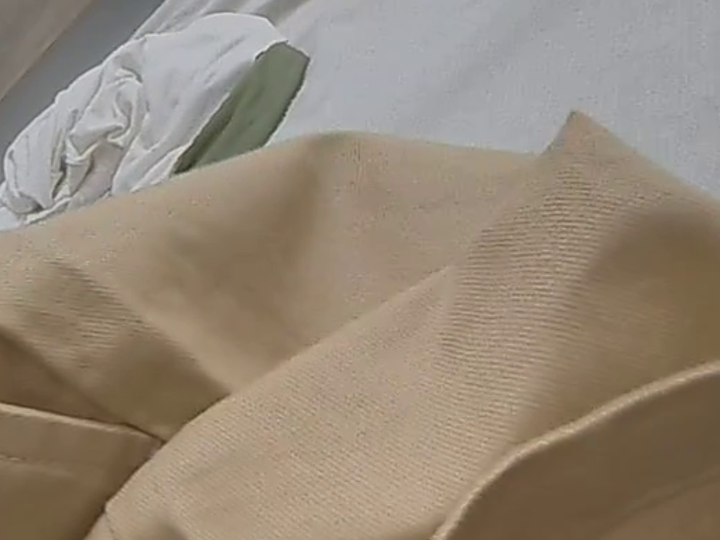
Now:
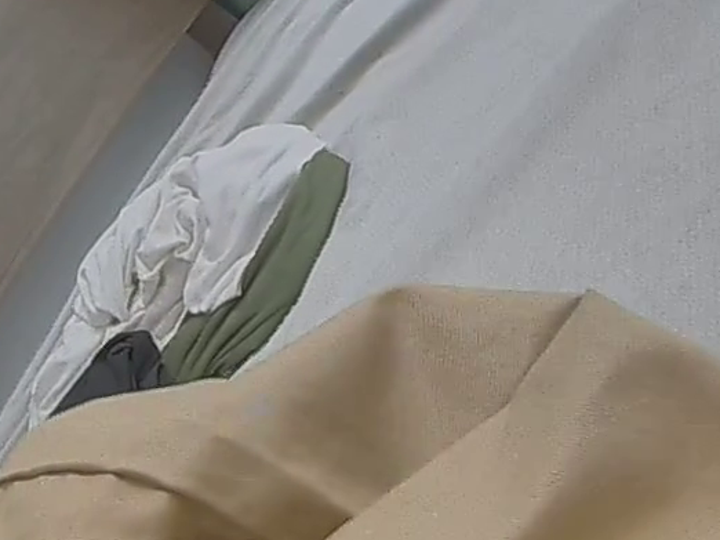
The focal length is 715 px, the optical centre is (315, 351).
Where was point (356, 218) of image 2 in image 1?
[310, 110]
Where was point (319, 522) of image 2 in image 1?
[187, 397]
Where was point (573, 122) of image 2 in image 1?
[561, 16]
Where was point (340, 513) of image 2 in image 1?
[216, 387]
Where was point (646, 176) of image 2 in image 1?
[642, 70]
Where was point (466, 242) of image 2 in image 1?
[426, 135]
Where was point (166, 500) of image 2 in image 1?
out of view
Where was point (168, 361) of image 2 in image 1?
hidden
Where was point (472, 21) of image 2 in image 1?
out of view
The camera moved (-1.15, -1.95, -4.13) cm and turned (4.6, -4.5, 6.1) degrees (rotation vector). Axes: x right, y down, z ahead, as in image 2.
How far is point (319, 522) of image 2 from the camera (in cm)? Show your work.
In image 1: (187, 397)
Lens distortion: small
With the camera's turn undone = (187, 397) rotated by (-4.6, 4.5, -6.1) degrees = (252, 465)
Parallax in x = 252 − 319 = -67 px
Pixels from centre = 252 − 315 = -63 px
Depth = (focal length × move right − pixels from centre × move ahead) / parallax = (715 × (-1.15) − (-63) × (-4.13)) / (-67) = (-822.25 − 260.19) / (-67) = -1082.44 / (-67) = 16.2 cm
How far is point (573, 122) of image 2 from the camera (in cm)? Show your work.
In image 1: (561, 16)
Lens distortion: too large to triangulate
Estimated depth ≈ 30.3 cm
